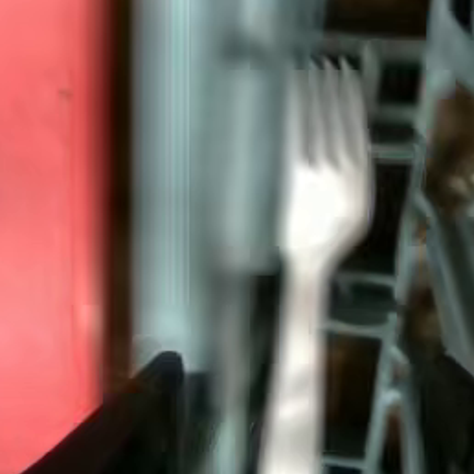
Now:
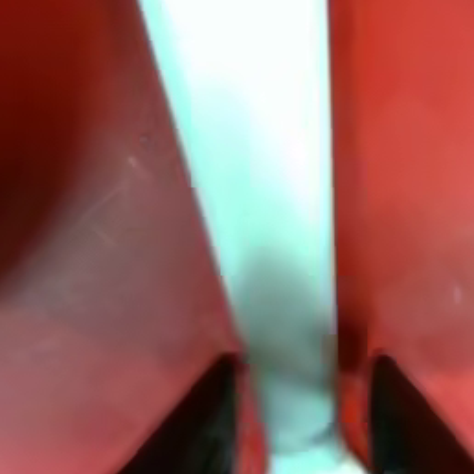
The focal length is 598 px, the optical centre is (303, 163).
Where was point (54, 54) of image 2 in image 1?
out of view
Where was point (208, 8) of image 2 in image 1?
out of view
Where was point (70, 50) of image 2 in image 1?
out of view
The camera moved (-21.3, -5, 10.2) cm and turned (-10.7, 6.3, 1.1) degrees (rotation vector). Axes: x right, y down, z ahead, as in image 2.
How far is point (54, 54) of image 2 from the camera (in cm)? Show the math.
Same point in image 1: out of view, so can't triangulate
Estimated depth ≈ 7.6 cm
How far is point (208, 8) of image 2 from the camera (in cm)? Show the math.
Same point in image 1: out of view, so can't triangulate
Estimated depth ≈ 6.8 cm
